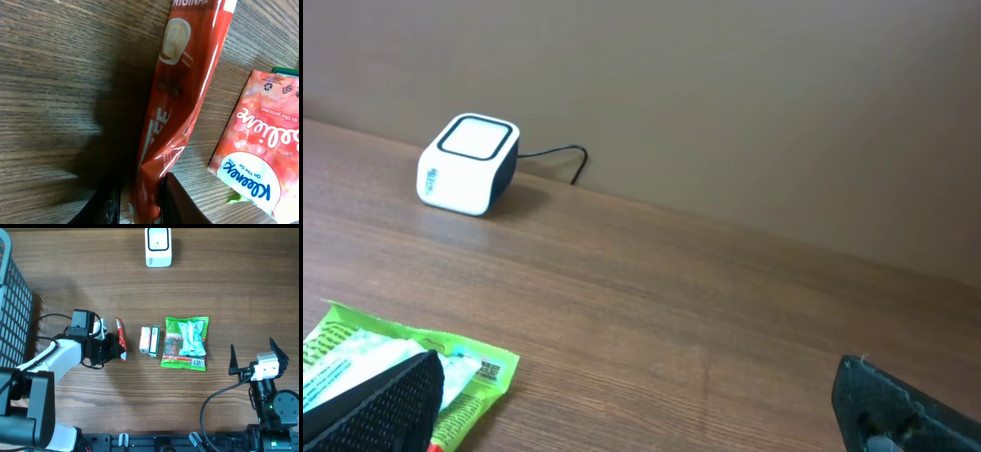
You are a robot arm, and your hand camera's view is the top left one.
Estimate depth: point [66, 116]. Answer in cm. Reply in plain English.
Point [66, 116] sits about 7.1 cm away.
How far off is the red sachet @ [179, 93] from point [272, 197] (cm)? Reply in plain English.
Around 8.0 cm, point to point.
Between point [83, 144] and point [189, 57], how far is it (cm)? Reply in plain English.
I get 5.2 cm.
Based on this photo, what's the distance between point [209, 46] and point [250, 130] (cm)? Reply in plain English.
Roughly 7.7 cm.
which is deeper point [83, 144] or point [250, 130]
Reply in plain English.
point [250, 130]
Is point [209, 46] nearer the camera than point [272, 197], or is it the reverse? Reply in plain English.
Point [209, 46] sits closer.
